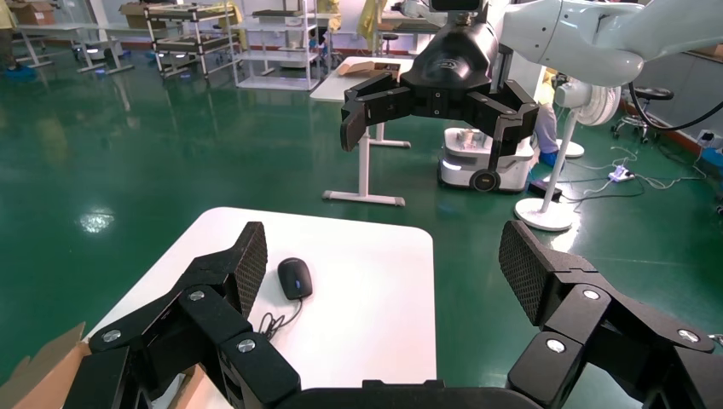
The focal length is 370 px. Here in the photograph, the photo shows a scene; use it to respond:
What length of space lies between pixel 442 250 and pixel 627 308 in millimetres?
1953

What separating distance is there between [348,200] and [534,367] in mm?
2357

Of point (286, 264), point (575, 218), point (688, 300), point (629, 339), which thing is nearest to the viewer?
point (629, 339)

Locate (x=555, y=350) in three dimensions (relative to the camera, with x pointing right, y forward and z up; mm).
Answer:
(44, 83, -32)

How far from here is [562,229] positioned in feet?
6.857

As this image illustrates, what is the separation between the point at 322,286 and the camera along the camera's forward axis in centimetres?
73.0

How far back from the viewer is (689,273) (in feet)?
6.170

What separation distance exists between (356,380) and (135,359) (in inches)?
20.81

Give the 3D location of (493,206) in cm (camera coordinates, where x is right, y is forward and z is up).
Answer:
(84.7, 239.9, 1.6)

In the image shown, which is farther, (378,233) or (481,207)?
(481,207)

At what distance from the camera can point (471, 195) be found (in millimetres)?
2521

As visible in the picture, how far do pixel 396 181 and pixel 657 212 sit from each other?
1693mm

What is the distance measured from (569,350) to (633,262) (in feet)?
7.592

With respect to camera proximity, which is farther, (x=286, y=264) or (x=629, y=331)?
(x=286, y=264)

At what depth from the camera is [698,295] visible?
5.745 ft

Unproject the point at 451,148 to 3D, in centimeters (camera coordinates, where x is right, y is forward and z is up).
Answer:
(57.5, 239.9, 39.1)

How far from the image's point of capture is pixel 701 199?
8.295ft

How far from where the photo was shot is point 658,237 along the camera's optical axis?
7.003ft

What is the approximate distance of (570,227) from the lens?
7.165 ft

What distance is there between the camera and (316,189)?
8.407 ft

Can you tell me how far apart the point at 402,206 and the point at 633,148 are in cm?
232.9

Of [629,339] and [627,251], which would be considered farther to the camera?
[627,251]

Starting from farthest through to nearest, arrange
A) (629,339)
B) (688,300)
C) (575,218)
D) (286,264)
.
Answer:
1. (575,218)
2. (688,300)
3. (286,264)
4. (629,339)
